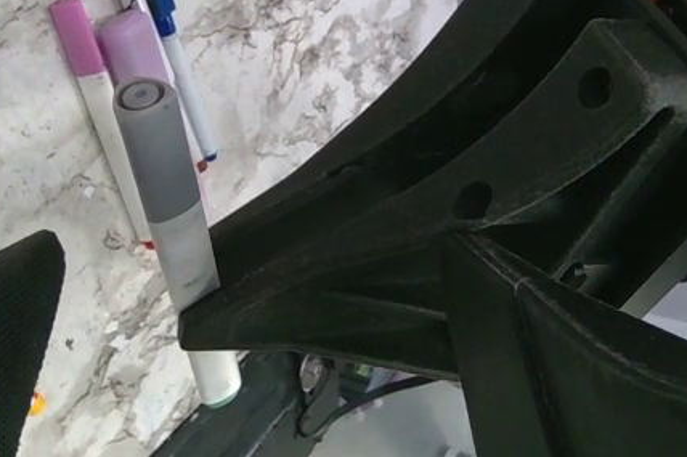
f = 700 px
<question>The lilac cap @ (71, 21) is staying where it is; to get the grey cap @ (148, 108) there, must it go farther from the camera or closer to it?</question>
<answer>farther</answer>
<question>left or right: which way should the grey cap @ (148, 108) move to be centred horizontally in the shot?</question>
<answer>right</answer>
<question>To place the grey cap @ (148, 108) at the lilac cap @ (71, 21), would a person move it down or up in the picture?</question>
<answer>up</answer>
<question>Picture the camera frozen in place: which way must the lilac cap @ (71, 21) move to reach the horizontal centre of the image?</question>
<answer>right</answer>
